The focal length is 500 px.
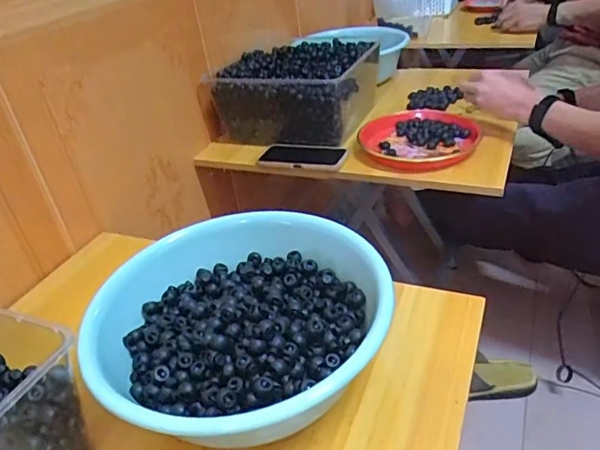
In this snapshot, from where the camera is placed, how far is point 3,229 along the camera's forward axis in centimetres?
65.8

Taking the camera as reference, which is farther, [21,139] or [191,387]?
[21,139]

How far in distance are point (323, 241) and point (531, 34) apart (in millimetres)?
1093

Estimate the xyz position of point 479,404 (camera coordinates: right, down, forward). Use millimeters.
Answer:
(359, 359, 1002)

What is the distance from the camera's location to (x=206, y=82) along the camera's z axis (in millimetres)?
949

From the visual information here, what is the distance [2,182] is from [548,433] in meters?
1.009

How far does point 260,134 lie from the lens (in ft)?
3.203

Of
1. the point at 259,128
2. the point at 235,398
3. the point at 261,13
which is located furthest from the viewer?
the point at 261,13

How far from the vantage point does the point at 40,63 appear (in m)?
0.656

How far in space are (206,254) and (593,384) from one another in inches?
33.26

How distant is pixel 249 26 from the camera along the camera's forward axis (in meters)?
1.225

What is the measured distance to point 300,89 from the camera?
2.872ft

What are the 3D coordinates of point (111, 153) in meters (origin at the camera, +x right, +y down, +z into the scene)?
(-0.305, -0.116, 0.812)

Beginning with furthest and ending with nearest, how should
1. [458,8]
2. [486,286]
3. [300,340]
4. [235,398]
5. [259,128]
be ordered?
[458,8] > [486,286] > [259,128] > [300,340] > [235,398]

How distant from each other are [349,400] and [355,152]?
51.4 cm

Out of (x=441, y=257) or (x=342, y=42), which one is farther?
(x=441, y=257)

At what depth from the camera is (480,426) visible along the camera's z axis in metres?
0.960

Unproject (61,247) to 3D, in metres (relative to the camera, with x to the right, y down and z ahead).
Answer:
(-0.355, 0.033, 0.744)

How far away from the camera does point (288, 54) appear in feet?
3.405

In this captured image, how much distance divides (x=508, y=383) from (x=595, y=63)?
3.050 ft

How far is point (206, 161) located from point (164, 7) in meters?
0.282

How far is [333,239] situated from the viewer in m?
0.584

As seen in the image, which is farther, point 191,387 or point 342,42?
point 342,42
